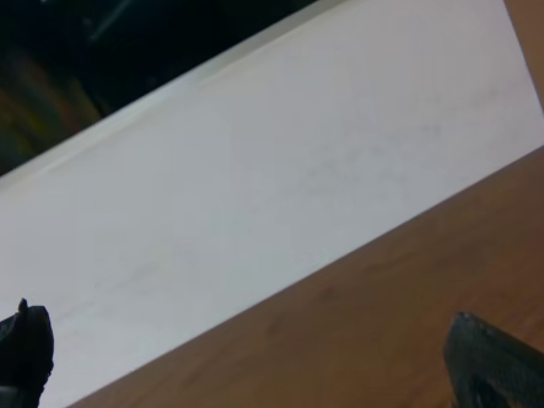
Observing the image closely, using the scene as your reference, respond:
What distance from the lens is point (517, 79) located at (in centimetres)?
65.9

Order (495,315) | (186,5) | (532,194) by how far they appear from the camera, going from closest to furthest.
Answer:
1. (495,315)
2. (532,194)
3. (186,5)

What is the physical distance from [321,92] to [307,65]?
0.149 feet

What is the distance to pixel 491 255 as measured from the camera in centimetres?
50.7

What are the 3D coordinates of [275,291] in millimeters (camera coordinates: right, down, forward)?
(5, 146, 667)

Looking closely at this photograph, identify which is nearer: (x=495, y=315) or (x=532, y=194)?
(x=495, y=315)

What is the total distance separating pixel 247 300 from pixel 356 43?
44.0cm

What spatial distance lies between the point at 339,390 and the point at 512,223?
32.3cm

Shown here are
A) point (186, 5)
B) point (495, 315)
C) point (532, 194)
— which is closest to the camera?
point (495, 315)

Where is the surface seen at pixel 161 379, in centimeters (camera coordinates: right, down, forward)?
(-16.9, 26.8, 60.3)

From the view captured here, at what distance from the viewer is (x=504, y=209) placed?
1.908 ft

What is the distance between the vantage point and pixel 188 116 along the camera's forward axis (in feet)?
1.94

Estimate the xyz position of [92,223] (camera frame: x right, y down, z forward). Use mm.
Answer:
(-277, 29, 600)

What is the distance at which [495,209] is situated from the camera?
1.939 feet

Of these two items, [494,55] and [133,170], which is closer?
[133,170]

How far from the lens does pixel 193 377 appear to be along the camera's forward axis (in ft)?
1.86

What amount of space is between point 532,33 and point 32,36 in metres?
0.78

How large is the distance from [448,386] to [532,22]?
0.54 metres

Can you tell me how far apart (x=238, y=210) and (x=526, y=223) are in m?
0.39

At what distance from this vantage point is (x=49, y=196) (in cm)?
58.3

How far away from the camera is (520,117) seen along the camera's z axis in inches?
26.51

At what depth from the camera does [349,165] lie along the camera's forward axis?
644mm

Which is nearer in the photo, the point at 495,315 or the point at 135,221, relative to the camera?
the point at 495,315
